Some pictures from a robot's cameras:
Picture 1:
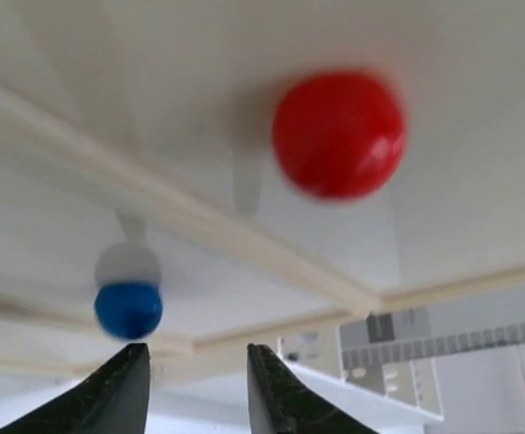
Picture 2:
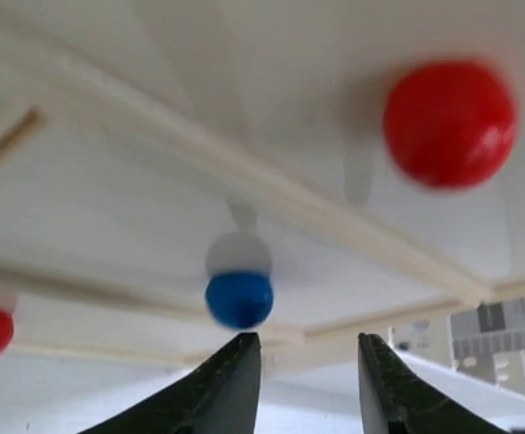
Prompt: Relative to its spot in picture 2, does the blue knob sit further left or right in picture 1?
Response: left

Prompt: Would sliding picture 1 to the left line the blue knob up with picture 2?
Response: no

